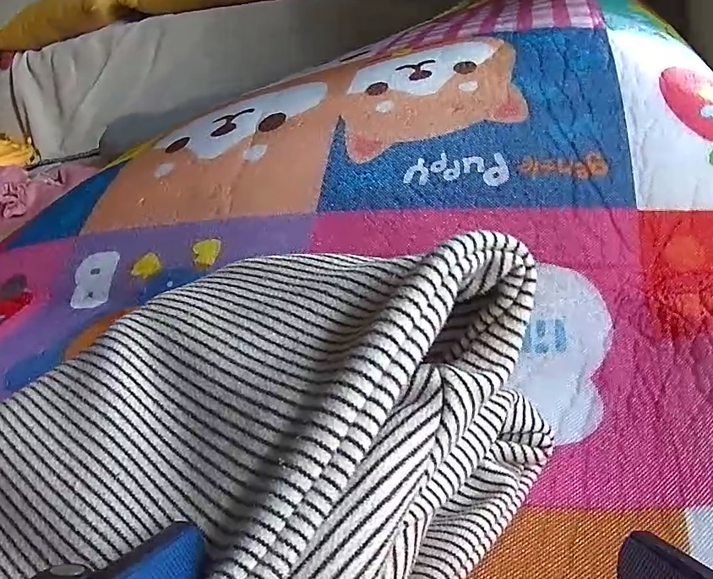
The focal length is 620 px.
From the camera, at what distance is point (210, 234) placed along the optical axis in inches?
16.14

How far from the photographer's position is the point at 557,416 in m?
0.256

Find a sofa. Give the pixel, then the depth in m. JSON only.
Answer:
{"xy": [84, 69], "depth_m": 1.303}

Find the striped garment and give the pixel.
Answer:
(320, 390)

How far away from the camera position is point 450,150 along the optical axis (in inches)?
15.60

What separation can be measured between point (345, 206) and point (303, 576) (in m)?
0.280

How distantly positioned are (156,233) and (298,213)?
0.346ft

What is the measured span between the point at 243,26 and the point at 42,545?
1.167 m

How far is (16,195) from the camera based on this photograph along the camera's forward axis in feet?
2.847

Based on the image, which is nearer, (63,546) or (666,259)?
(63,546)

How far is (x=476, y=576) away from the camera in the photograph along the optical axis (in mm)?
185

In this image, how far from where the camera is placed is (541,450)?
219 millimetres

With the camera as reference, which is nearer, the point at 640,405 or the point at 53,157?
the point at 640,405

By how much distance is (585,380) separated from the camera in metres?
0.273

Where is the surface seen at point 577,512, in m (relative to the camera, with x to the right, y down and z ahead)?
(0.080, 0.079, 0.208)

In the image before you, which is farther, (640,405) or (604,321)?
(604,321)

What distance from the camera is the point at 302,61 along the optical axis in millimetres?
1129

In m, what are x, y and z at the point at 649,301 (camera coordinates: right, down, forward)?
(0.152, 0.003, 0.306)

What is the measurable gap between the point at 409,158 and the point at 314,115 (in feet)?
0.299
